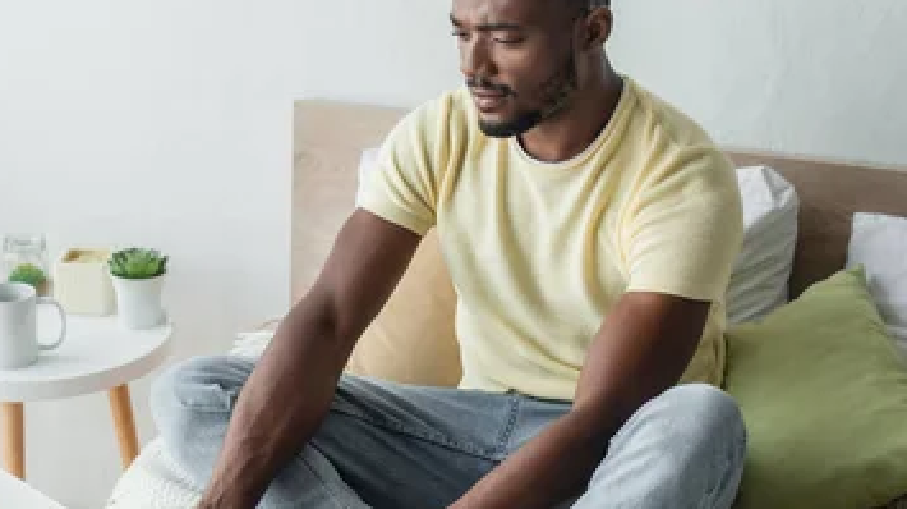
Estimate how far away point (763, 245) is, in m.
2.232
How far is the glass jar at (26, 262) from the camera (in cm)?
261.5
